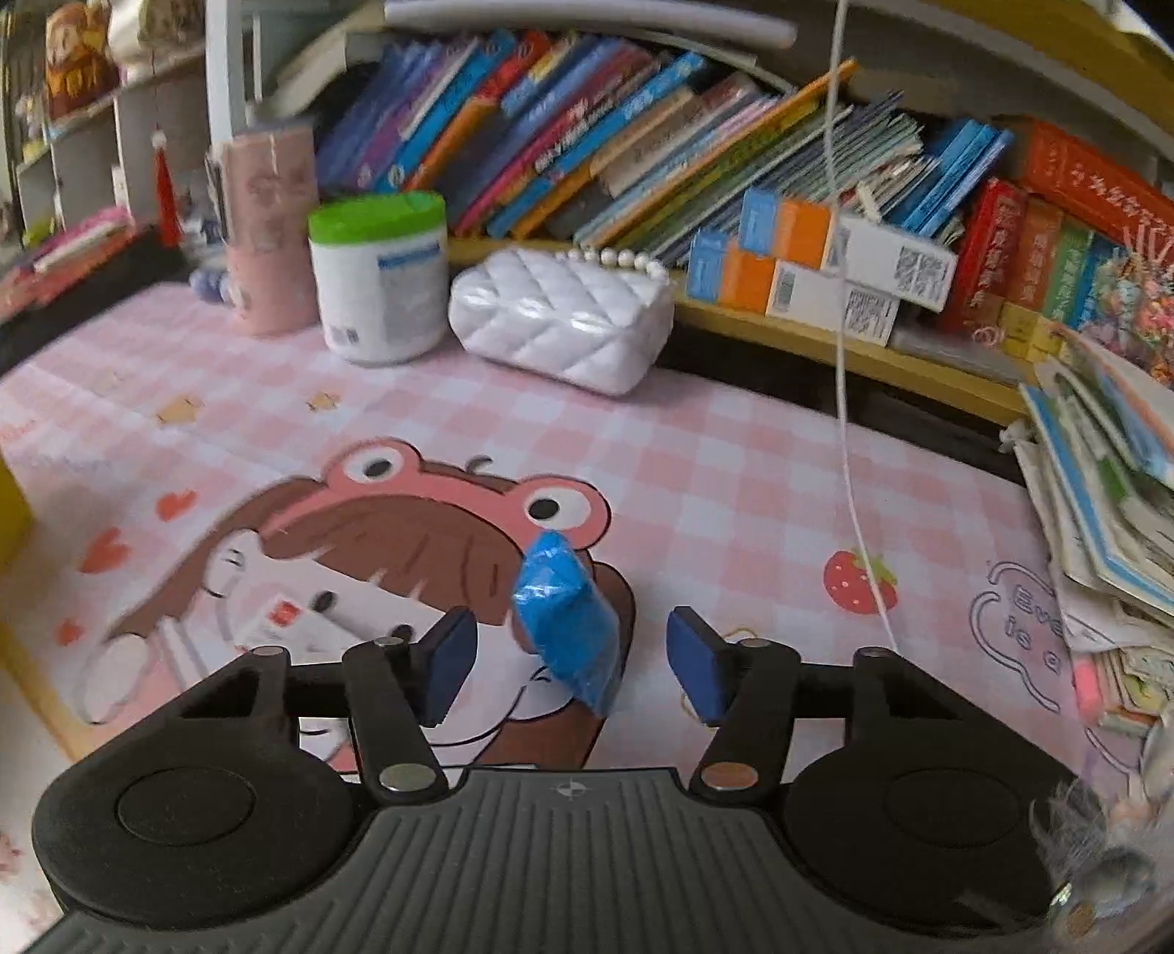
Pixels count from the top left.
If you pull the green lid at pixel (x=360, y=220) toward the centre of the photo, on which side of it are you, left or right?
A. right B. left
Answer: A
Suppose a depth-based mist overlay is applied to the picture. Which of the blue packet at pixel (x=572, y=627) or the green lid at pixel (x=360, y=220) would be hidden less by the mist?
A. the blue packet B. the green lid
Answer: A
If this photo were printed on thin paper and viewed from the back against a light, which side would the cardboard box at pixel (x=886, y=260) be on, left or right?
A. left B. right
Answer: A
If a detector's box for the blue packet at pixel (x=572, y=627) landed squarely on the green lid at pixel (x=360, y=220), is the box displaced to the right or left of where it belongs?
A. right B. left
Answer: B
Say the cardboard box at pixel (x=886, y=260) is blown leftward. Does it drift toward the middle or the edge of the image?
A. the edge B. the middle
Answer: B
